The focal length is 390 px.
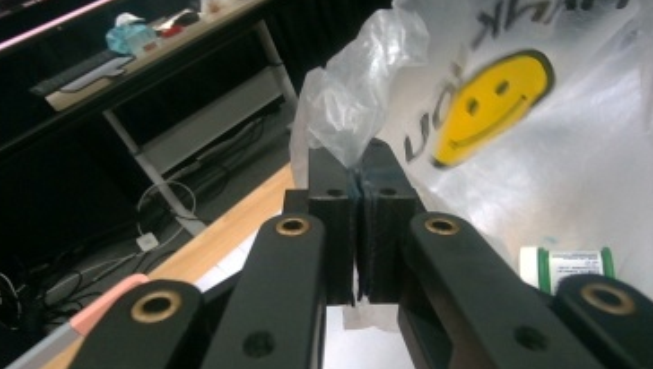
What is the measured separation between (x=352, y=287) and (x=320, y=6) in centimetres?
232.7

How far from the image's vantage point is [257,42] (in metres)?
1.800

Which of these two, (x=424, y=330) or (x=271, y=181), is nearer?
(x=424, y=330)

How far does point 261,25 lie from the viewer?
1712 mm

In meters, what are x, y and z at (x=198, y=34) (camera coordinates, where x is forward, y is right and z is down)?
(1.119, -0.367, -0.428)

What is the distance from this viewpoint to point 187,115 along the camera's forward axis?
1715mm

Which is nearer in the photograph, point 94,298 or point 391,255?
point 391,255

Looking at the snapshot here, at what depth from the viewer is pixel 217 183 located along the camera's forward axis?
1885 millimetres

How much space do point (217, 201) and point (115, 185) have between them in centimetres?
41.9

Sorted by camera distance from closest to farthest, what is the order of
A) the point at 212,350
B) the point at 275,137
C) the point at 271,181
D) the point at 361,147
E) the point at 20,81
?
the point at 212,350, the point at 361,147, the point at 271,181, the point at 20,81, the point at 275,137

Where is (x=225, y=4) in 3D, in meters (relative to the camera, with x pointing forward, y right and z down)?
(1.309, -0.339, -0.602)

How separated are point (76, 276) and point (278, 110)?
129.8cm

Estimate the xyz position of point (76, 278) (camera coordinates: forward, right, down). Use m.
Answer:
(1.615, -1.055, 0.397)

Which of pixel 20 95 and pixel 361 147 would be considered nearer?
pixel 361 147

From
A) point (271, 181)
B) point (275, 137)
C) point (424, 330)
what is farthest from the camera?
point (275, 137)

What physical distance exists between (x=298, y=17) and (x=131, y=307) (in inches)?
90.47

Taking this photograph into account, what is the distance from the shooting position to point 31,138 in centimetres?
86.8

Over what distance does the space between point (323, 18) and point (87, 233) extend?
1.637 meters

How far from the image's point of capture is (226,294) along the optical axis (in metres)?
0.072

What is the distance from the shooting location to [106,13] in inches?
54.18

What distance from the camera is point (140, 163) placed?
60.17 inches

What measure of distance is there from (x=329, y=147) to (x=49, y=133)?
3.321ft

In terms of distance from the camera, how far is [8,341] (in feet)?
3.890
